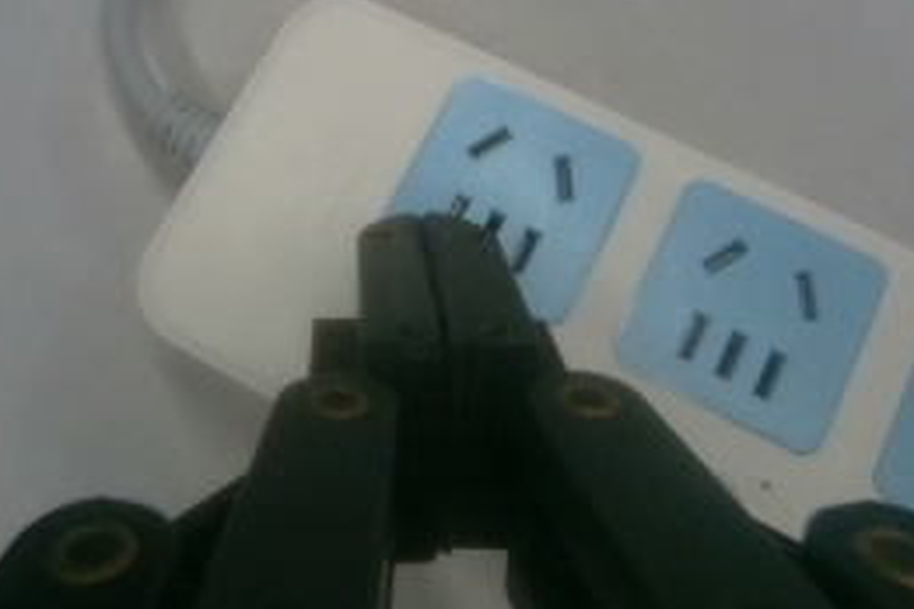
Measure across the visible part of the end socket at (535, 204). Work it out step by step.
Real size ~ 3.4 cm
Edge pixels: (421, 142), (603, 241)
Size in the image = sqrt((603 - 421)**2 + (241 - 142)**2) = 207 px
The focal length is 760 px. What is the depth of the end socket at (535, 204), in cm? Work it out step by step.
Distance = focal length * real size / size in the image = 760 * 3.4 / 207 = 12.5 cm
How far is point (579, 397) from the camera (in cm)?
7.2
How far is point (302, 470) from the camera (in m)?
0.06
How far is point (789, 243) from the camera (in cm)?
12.1
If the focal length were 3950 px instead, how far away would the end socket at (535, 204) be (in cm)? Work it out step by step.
Distance = focal length * real size / size in the image = 3950 * 3.4 / 207 = 64.9 cm
